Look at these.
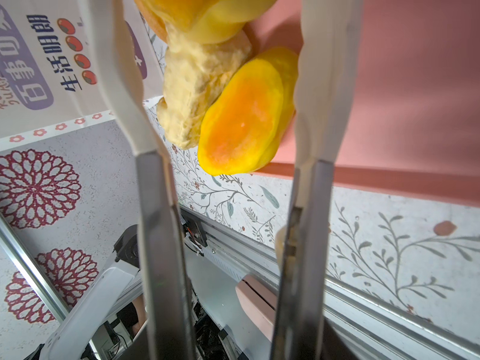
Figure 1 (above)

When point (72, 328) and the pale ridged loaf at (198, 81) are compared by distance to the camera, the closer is the pale ridged loaf at (198, 81).
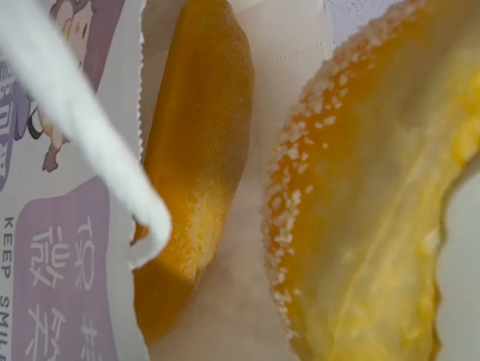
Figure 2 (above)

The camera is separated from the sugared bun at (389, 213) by 3.6 inches.
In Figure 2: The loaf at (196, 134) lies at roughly 6.9 inches from the camera.
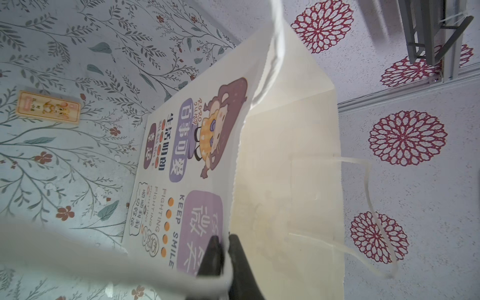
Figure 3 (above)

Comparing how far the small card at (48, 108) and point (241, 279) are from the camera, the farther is the small card at (48, 108).
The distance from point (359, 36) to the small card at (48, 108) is 29.1 inches.
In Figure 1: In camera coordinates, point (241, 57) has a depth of 5.4 inches.
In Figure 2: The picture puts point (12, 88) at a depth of 5.5 inches.
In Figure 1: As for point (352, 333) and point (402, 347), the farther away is point (352, 333).
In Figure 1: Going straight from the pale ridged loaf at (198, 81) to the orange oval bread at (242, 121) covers 1.5 inches.
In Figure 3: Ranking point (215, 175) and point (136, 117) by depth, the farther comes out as point (136, 117).
